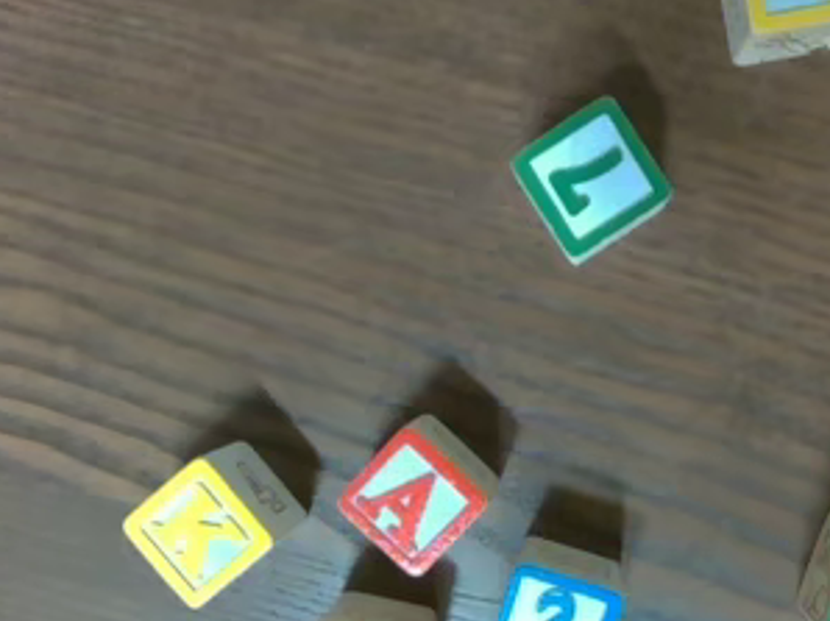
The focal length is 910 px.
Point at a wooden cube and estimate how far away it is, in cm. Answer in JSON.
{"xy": [204, 527], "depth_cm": 23.6}
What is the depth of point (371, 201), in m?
0.25
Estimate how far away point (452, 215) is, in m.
0.25
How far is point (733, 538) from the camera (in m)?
0.26
